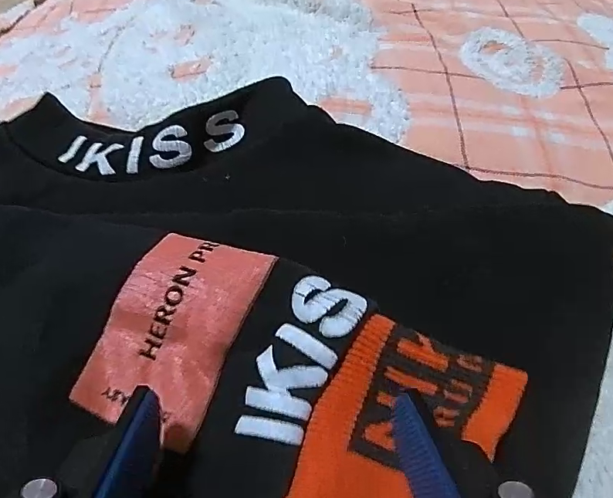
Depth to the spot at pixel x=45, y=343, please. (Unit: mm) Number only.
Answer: 136
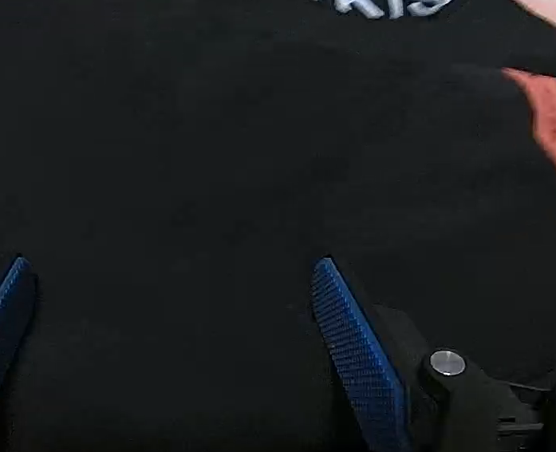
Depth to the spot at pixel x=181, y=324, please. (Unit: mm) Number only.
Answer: 111
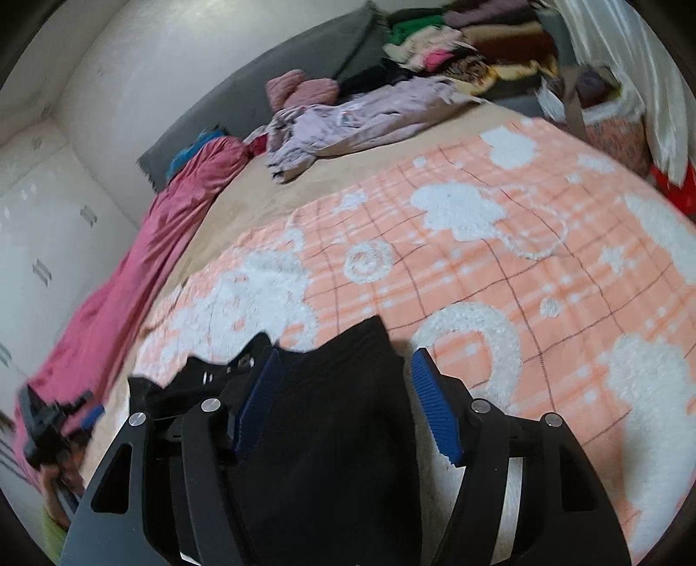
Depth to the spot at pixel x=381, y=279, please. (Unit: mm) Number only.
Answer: 272
